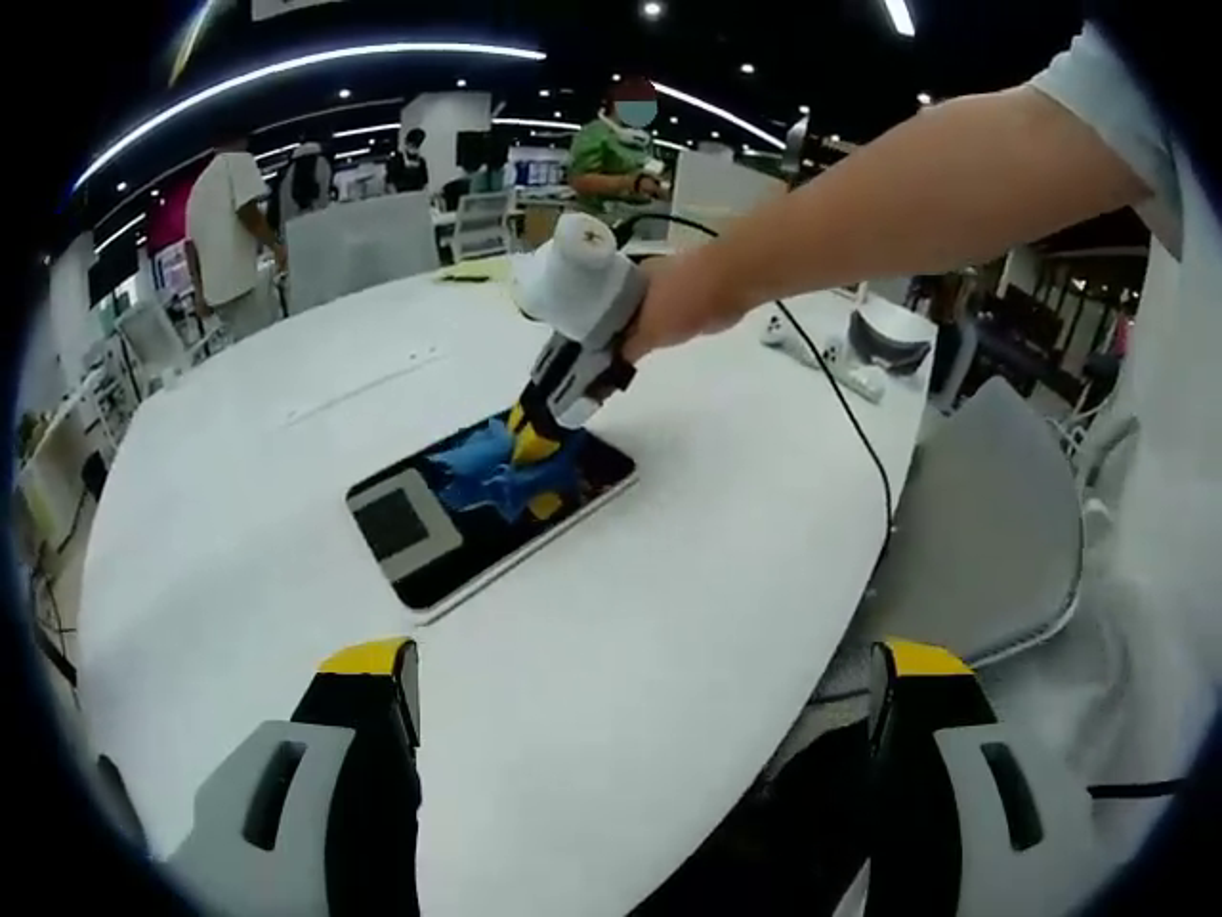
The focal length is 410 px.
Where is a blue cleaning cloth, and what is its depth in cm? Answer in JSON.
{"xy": [485, 478], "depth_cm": 32.1}
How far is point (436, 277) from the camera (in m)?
0.869
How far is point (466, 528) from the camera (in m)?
0.290
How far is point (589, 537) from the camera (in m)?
0.304
